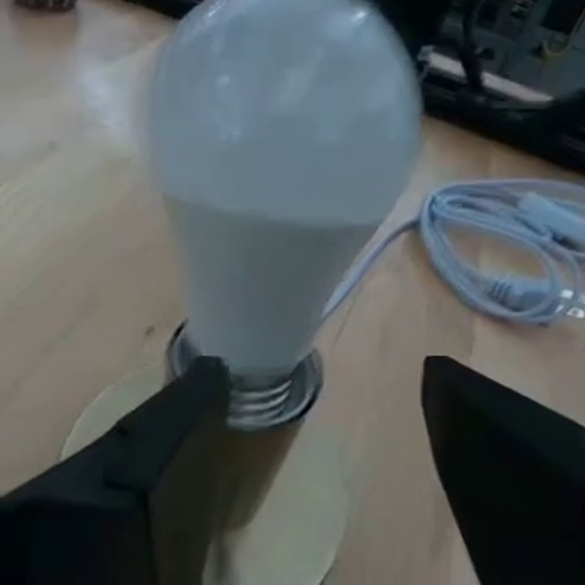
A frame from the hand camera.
### how far left or right do the fingers have to go to be in line with the white lightbulb
(in centimeters) Answer in JSON. Positive means right.
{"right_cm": -0.8}

### the socket disc less than 20cm from the end effector fingertips
Answer in JSON.
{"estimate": true}

### What's the distance from my viewpoint to the white lightbulb, in centimeters? Answer in JSON.
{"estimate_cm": 9.7}

### Up or down relative to the camera picture to get the arm pointing at the white lightbulb? Answer in JSON.
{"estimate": "up"}

